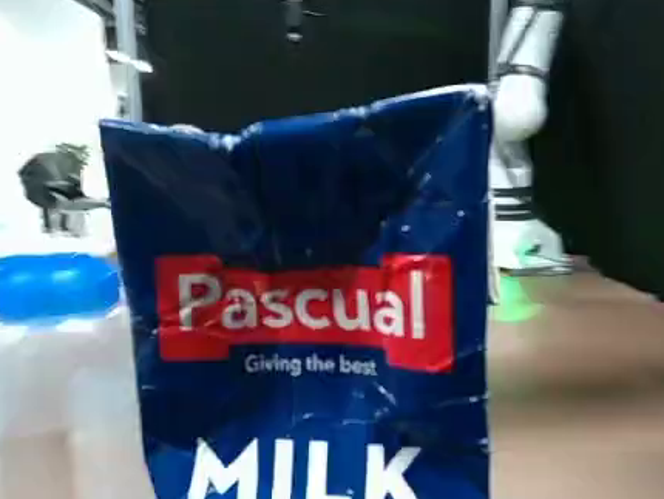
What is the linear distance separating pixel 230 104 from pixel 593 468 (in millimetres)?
1494

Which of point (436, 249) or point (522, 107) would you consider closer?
point (436, 249)

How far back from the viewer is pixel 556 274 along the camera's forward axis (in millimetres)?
1292

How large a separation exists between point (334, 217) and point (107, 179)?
41 millimetres

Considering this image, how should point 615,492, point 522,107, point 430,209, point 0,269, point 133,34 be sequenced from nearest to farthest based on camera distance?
1. point 430,209
2. point 0,269
3. point 615,492
4. point 522,107
5. point 133,34

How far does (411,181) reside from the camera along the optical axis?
9.7 cm

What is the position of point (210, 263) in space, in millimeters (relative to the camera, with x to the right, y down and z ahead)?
(-21, 2, 106)

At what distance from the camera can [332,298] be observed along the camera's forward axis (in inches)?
4.07

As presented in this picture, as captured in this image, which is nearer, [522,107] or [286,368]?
[286,368]

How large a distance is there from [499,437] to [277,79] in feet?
4.566

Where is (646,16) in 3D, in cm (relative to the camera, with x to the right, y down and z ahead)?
(56.3, -41.8, 105.1)

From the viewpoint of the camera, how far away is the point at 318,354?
0.105 m

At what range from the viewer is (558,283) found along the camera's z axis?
47.48 inches

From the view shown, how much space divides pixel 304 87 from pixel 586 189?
0.879 meters

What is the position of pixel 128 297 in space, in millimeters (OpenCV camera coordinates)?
(-36, 9, 109)

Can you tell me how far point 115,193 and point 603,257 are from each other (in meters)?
1.276

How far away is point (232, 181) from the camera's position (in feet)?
0.339

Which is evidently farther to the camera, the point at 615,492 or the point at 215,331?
the point at 615,492

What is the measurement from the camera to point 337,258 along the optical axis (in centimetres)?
10.2

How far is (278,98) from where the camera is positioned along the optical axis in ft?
5.884

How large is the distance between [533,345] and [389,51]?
1.158 m

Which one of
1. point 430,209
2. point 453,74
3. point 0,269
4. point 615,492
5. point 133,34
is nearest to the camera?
point 430,209

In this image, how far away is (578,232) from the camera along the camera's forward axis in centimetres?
132.1
